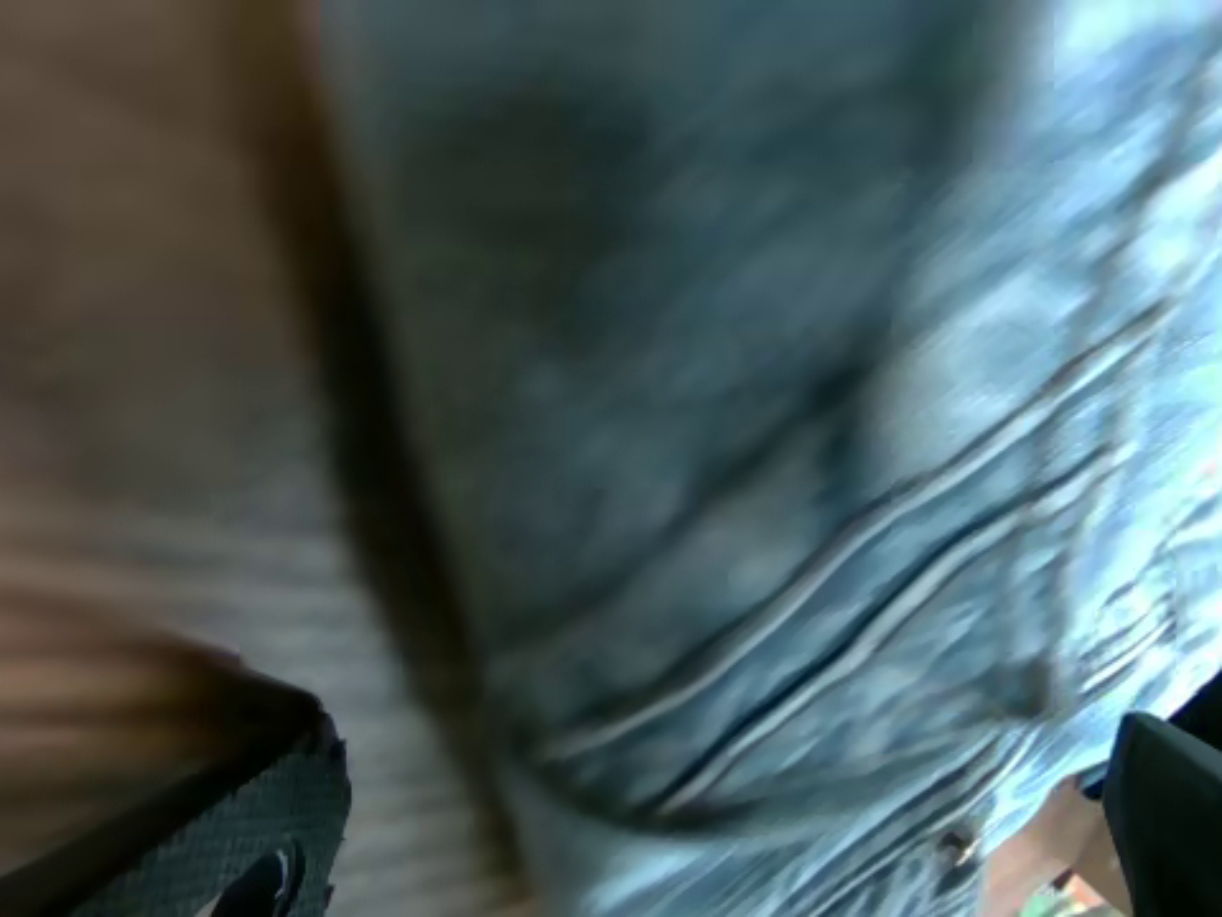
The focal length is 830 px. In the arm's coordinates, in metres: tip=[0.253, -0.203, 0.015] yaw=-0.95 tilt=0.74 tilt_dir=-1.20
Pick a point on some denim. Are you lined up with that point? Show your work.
Denim: at (782, 217)
Going straight down, the gripper lands at: (564, 594)
Offset right in the image: about 0.012 m
Offset up in the image: about 0.059 m
Image right, in the arm's axes = (cos(yaw), sin(yaw)) = (cos(-0.95), sin(-0.95)) = (0.582, -0.813)
Image up, in the arm's axes = (-sin(yaw), cos(yaw)) = (0.813, 0.582)
Move = offset right * image right + offset up * image up = 0.012 * (0.582, -0.813) + 0.059 * (0.813, 0.582) = (0.055, 0.025) m
Goal = tip + move = (0.253, -0.203) + (0.055, 0.025) = (0.308, -0.178) m
Distance to move = sqrt(0.055^2 + 0.025^2) = 0.060 m
Lined up (within 0.02 m)? 0.060 >= 0.02, so no
